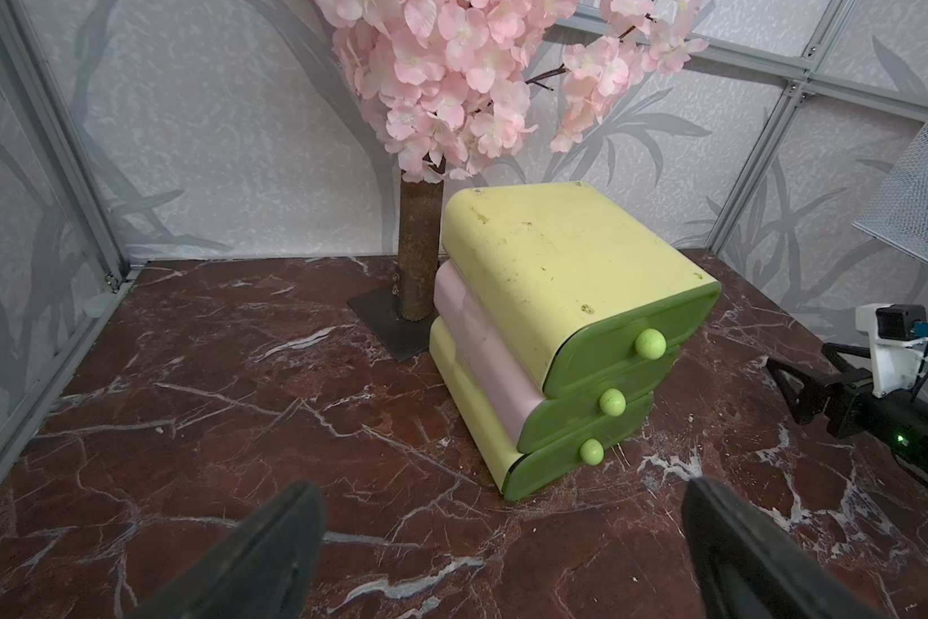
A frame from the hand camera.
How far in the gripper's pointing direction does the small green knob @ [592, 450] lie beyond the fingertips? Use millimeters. The small green knob @ [592, 450] is 209 mm ahead.
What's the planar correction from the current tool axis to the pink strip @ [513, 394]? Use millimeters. The in-plane displacement from the gripper axis to the pink strip @ [513, 394] amounts to 10 mm to the right and 135 mm down.
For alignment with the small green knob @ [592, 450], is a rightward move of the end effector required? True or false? true
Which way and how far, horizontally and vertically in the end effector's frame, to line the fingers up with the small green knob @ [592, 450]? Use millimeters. In the gripper's frame, pointing the fingers straight at the small green knob @ [592, 450] calls for a shift of 92 mm to the right and 227 mm down.
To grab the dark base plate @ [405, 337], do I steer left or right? Left, no doubt.
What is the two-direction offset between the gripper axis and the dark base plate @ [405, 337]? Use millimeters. To center the dark base plate @ [405, 337] on the tool axis, the gripper moves 134 mm to the left and 211 mm down.
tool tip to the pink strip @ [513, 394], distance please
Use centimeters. Around 23 cm, I'd say.
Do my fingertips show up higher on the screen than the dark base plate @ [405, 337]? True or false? False.
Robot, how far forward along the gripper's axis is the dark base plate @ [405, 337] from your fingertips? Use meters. 0.37 m along the approach axis.
